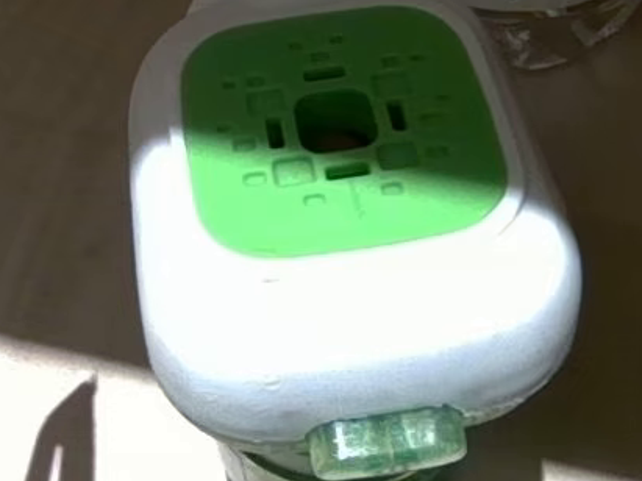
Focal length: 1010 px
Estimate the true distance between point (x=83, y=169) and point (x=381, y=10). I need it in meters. I get 0.111 meters.
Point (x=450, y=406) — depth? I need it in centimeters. Close to 11.4 centimeters.
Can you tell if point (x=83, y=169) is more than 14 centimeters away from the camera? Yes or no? Yes
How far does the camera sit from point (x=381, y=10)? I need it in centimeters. Somewhere near 12.7 centimeters.
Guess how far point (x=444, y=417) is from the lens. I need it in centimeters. Close to 11.3 centimeters.
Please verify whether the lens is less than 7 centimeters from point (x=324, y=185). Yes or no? No
